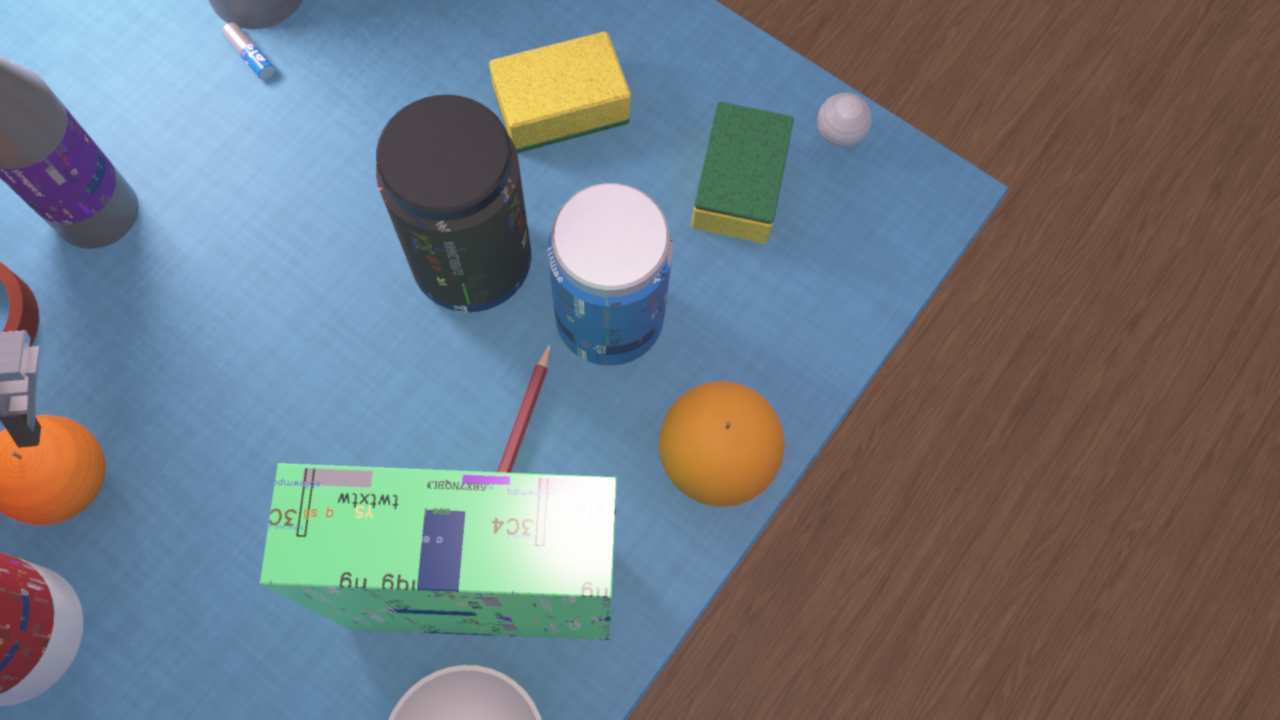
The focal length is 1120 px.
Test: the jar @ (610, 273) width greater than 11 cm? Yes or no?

no

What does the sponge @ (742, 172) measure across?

about 5.6 cm

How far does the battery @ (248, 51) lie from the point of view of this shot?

about 84.5 cm

